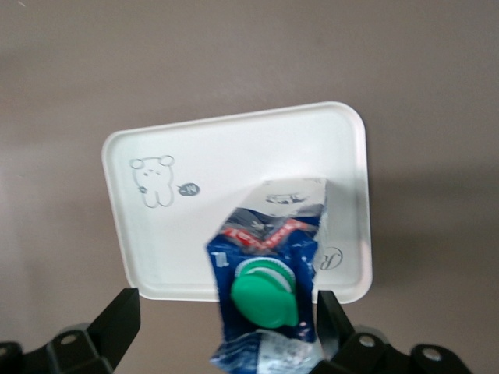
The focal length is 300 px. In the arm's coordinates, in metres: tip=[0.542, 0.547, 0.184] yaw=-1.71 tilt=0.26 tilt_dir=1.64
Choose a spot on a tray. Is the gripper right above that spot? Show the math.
Tray: pixel (196, 226)
Where the gripper would land: (231, 297)
Offset right in the picture: about -0.101 m
Offset up in the picture: about -0.019 m, ignoring height (the point only appears above the landing spot because of the viewpoint)
Picture right, in the arm's axes = (cos(yaw), sin(yaw)) = (cos(-1.71), sin(-1.71)) = (-0.139, -0.990)
Picture up, in the arm's axes = (-sin(yaw), cos(yaw)) = (0.990, -0.139)
Move = offset right * picture right + offset up * picture up = -0.101 * (-0.139, -0.990) + (-0.019) * (0.990, -0.139) = (-0.005, 0.103) m
New position = tip + move = (0.542, 0.547) + (-0.005, 0.103) = (0.537, 0.650) m
Length of the move = sqrt((-0.005)^2 + 0.103^2) = 0.103 m
Lined up (within 0.02 m)? 0.103 >= 0.02, so no
